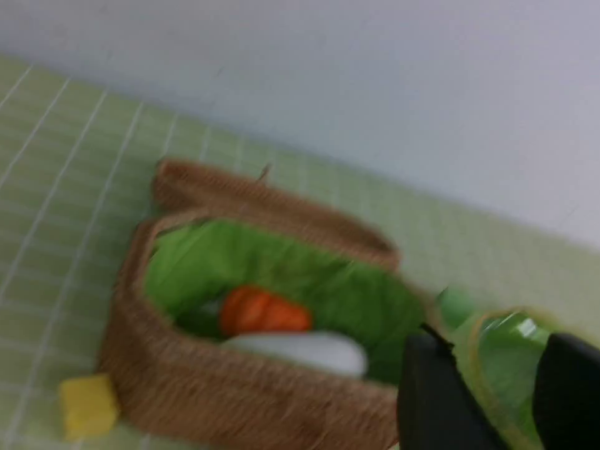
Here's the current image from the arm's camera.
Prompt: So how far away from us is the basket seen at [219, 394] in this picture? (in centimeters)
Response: About 40.0 cm.

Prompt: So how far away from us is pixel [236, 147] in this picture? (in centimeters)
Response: About 74.2 cm.

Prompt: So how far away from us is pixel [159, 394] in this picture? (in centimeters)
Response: About 39.7 cm.

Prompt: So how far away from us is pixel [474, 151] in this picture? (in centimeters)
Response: About 80.6 cm.

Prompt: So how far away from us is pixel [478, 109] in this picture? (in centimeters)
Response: About 76.1 cm.

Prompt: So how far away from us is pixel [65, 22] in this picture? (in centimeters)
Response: About 71.5 cm.

